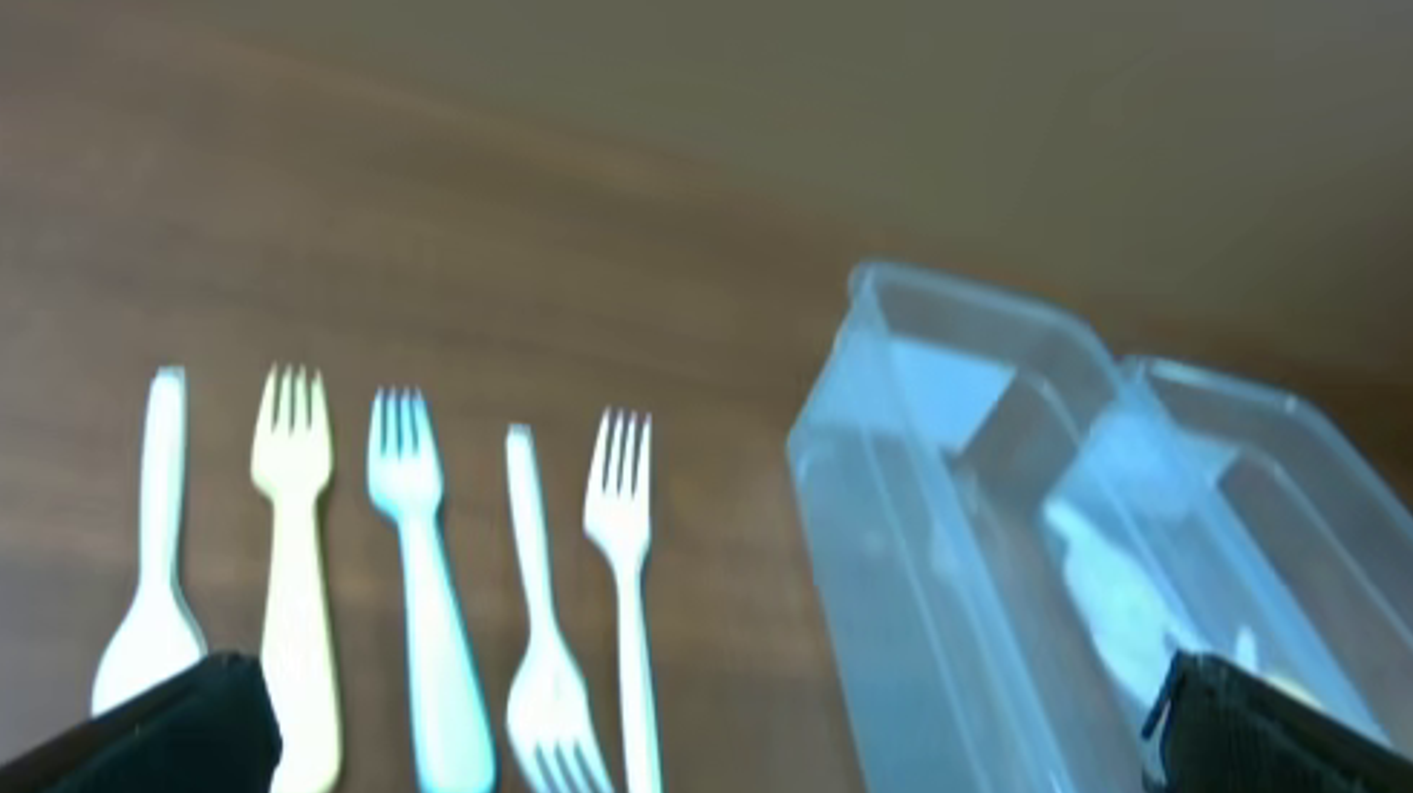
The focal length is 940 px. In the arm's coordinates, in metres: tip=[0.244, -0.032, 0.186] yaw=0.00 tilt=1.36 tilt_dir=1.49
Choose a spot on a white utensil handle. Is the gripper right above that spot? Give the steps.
White utensil handle: pixel (454, 756)
Spot straight below the gripper: below the image
Error right in the image ≈ -0.007 m
Error up in the image ≈ 0.090 m
Image right, in the arm's axes = (cos(yaw), sin(yaw)) = (cos(0.00), sin(0.00)) = (1.000, 0.000)
Image up, in the arm's axes = (-sin(yaw), cos(yaw)) = (0.000, 1.000)
Move = error right × image right + error up × image up = -0.007 × (1.000, 0.000) + 0.090 × (0.000, 1.000) = (-0.007, 0.090) m
Target = tip + move = (0.244, -0.032) + (-0.007, 0.090) = (0.237, 0.058) m
Distance to move = √((-0.007)² + 0.090²) = 0.090 m
Lined up (within 0.02 m)? 0.090 ≥ 0.02, so no
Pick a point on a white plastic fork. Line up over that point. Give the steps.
White plastic fork: pixel (295, 419)
Spot straight below the gripper: below the image
Error right in the image ≈ -0.093 m
Error up in the image ≈ 0.207 m
Image right, in the arm's axes = (cos(yaw), sin(yaw)) = (cos(0.00), sin(0.00)) = (1.000, 0.000)
Image up, in the arm's axes = (-sin(yaw), cos(yaw)) = (0.000, 1.000)
Move = error right × image right + error up × image up = -0.093 × (1.000, 0.000) + 0.207 × (0.000, 1.000) = (-0.093, 0.207) m
Target = tip + move = (0.244, -0.032) + (-0.093, 0.207) = (0.151, 0.175) m
Distance to move = √((-0.093)² + 0.207²) = 0.227 m
Lined up before the move (within 0.02 m)? 0.227 ≥ 0.02, so no
